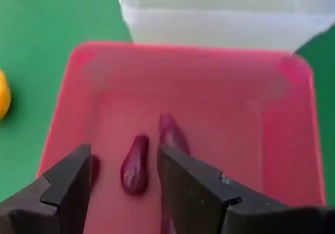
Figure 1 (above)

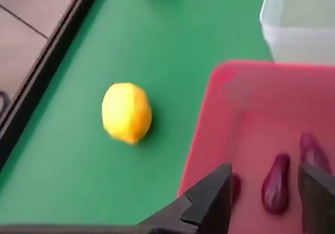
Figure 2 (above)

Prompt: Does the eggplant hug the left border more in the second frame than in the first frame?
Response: No

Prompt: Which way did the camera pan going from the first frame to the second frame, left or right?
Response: Left

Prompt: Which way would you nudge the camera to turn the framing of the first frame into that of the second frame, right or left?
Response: Left

